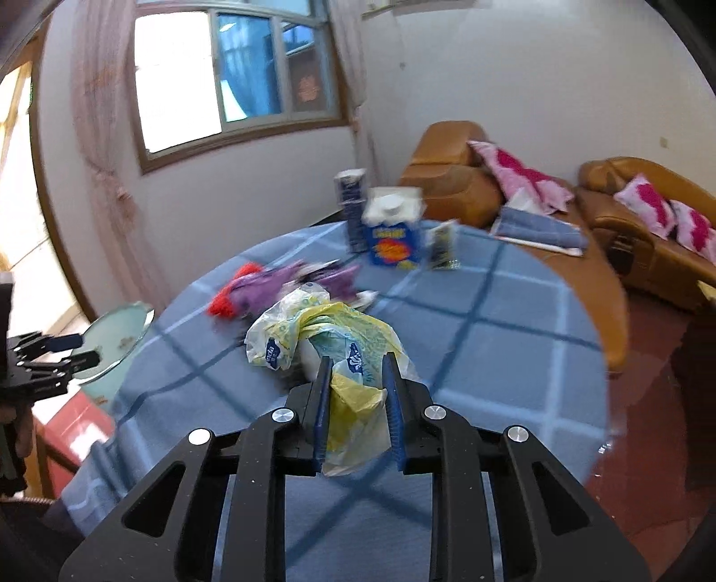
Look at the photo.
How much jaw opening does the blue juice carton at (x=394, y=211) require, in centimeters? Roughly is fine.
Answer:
8
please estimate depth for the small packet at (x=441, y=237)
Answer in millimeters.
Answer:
427
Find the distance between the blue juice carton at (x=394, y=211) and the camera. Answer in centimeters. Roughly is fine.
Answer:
36
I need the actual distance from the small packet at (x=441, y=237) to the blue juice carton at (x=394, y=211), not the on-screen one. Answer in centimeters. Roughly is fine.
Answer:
11
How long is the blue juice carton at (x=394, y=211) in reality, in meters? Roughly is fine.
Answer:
0.12
